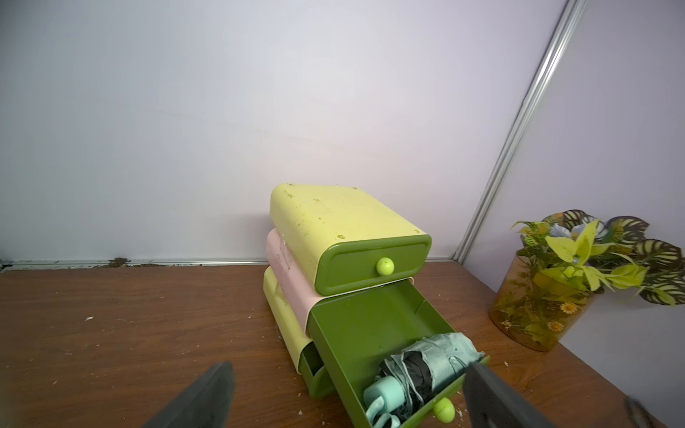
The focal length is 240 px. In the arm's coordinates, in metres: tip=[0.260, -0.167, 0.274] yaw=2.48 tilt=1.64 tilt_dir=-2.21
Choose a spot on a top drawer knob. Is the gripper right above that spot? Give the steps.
Top drawer knob: at (384, 266)
Spot straight below the gripper: below the picture
Offset right in the picture ≈ 0.070 m
Offset up in the picture ≈ 0.204 m
Picture right, in the arm's axes = (cos(yaw), sin(yaw)) = (cos(2.48), sin(2.48)) = (-0.789, 0.614)
Picture up, in the arm's axes = (-sin(yaw), cos(yaw)) = (-0.614, -0.789)
Move = offset right · picture right + offset up · picture up = 0.070 · (-0.789, 0.614) + 0.204 · (-0.614, -0.789) = (-0.180, -0.118) m
Goal = tip + move = (0.260, -0.167) + (-0.180, -0.118) = (0.080, -0.285) m
Length of the move = √((-0.180)² + (-0.118)²) = 0.215 m
Lined up (within 0.02 m)? 0.215 ≥ 0.02, so no
